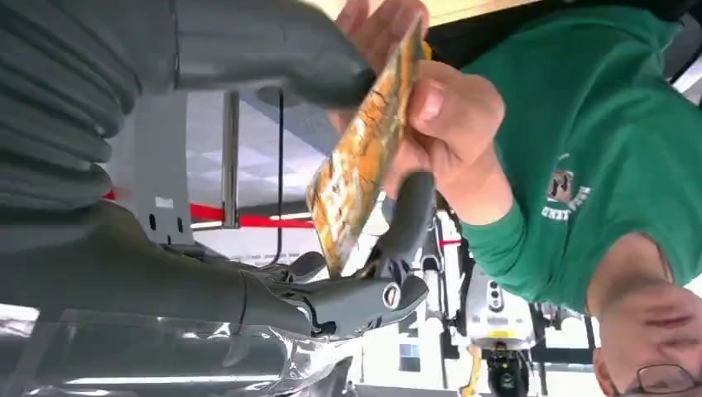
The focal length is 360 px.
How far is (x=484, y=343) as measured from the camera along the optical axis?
4.606ft

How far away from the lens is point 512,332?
1370 mm

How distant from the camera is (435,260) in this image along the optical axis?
1.659 m

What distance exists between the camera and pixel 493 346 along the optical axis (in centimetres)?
139.9

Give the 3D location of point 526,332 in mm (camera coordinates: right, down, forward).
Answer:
(663, 501, 1358)

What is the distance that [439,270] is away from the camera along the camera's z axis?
65.33 inches

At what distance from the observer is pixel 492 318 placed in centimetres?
140.4

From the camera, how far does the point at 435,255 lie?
167.6cm

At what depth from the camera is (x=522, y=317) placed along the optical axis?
1.374 meters

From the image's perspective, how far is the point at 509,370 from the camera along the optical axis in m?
1.411
